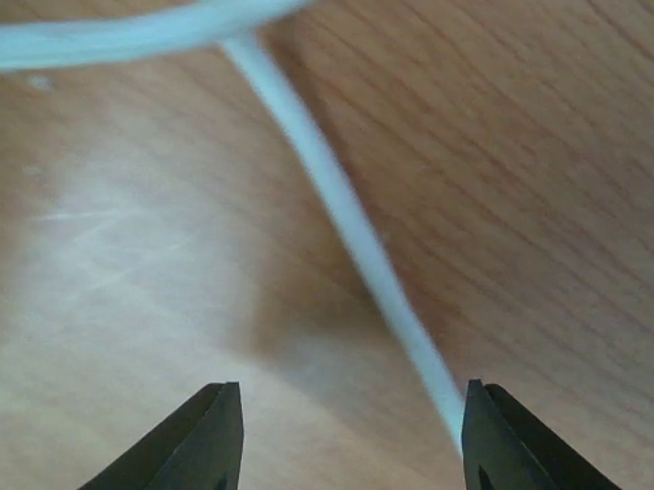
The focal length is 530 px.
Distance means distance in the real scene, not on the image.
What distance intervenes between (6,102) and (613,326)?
0.390ft

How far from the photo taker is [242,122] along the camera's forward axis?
0.298ft

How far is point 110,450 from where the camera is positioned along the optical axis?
0.119m

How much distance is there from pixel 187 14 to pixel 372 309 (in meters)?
0.062

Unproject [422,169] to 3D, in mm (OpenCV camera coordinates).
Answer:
(17, -13, 91)

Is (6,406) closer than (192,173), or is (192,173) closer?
(192,173)

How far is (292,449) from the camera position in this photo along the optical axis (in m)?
0.116

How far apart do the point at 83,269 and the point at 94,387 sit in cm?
2.7

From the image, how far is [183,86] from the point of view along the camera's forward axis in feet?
0.293

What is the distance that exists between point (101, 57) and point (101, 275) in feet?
0.135

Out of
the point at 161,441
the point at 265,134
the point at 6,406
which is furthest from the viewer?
the point at 6,406

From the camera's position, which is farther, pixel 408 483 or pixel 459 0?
pixel 408 483

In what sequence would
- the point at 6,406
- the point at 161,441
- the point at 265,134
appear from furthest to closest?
1. the point at 6,406
2. the point at 265,134
3. the point at 161,441

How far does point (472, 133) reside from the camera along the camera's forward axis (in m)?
0.089

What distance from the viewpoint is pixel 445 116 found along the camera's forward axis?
0.088 metres

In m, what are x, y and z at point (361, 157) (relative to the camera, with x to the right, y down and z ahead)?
(0.006, -0.015, 0.091)

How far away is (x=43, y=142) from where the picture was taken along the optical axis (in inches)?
3.72

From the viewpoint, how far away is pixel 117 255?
0.334 feet

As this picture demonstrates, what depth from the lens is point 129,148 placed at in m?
0.094

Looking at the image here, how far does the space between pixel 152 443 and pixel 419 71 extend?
6.8 cm

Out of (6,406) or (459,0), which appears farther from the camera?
(6,406)

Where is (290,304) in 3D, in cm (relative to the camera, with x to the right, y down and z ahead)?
(-0.7, 1.1, 10.3)
